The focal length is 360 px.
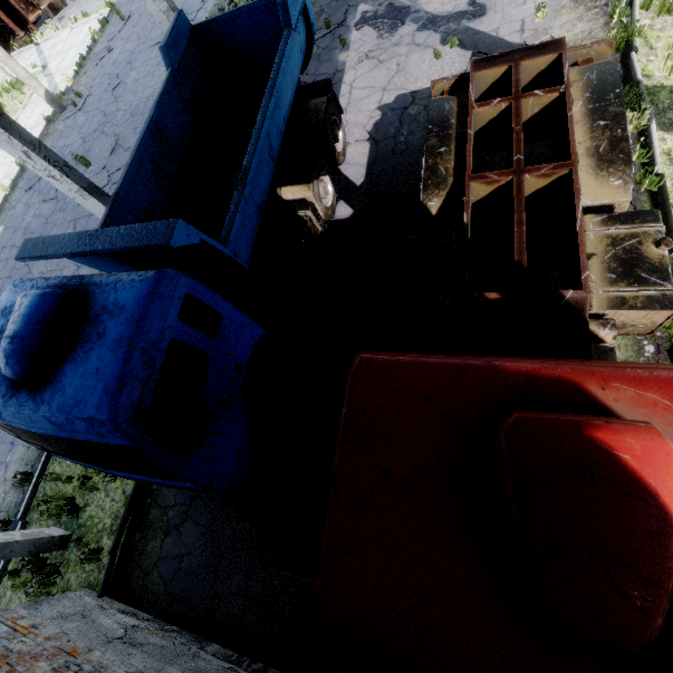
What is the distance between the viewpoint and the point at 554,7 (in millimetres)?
8042

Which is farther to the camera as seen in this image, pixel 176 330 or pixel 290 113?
pixel 290 113

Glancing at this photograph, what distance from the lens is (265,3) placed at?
677 centimetres

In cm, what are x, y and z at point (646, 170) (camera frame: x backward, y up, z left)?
(-609, 284, -528)

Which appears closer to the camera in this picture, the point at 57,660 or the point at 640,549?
the point at 640,549

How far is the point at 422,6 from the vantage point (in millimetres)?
9775

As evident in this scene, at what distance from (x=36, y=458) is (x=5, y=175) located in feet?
46.3

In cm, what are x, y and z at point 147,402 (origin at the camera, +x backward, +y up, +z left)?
(-352, -65, 187)

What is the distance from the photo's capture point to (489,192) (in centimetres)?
537

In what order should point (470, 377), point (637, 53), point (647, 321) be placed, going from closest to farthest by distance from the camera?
1. point (470, 377)
2. point (647, 321)
3. point (637, 53)

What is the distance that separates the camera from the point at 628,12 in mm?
7373

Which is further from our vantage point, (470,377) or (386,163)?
(386,163)

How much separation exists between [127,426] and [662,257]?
6.10m

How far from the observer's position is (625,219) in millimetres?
4494

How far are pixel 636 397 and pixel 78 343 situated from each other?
15.3ft

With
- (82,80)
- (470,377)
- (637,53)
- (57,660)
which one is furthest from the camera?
(82,80)

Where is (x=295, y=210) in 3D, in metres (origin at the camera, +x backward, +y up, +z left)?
(-6.53, 2.32, 0.76)

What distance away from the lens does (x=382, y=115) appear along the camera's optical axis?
8.76 meters

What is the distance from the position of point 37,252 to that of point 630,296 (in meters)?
7.36

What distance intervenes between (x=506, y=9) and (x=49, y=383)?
12.1m

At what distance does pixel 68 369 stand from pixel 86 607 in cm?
525

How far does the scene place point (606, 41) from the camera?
556 cm

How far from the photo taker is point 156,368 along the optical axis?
11.9ft
